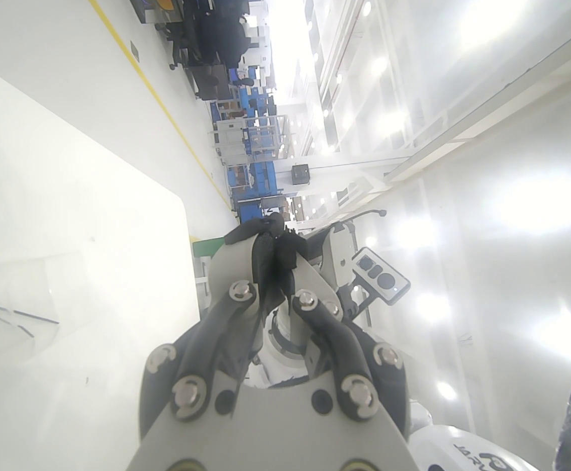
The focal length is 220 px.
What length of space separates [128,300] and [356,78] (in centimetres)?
633.6

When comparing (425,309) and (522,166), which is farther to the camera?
(425,309)

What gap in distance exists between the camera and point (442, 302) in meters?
3.831

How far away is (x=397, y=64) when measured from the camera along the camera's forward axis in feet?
13.254

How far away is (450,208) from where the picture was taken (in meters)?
3.584

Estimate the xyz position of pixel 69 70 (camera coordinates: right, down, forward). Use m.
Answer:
(-1.175, -0.892, 1.210)

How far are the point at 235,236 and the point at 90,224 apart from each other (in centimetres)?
34.4

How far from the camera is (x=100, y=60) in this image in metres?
1.492

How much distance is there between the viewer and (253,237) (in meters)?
0.128

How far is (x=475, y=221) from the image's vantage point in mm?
3196

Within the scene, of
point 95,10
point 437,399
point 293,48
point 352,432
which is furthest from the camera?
point 293,48

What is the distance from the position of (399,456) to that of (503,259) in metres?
3.964

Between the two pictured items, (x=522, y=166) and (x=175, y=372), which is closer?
(x=175, y=372)

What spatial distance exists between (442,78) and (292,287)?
453.3 centimetres

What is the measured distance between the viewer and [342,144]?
6071 millimetres

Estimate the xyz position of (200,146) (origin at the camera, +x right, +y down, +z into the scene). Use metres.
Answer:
(-1.480, -1.540, 3.897)

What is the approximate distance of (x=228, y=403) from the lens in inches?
2.53

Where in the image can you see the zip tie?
(382, 213)
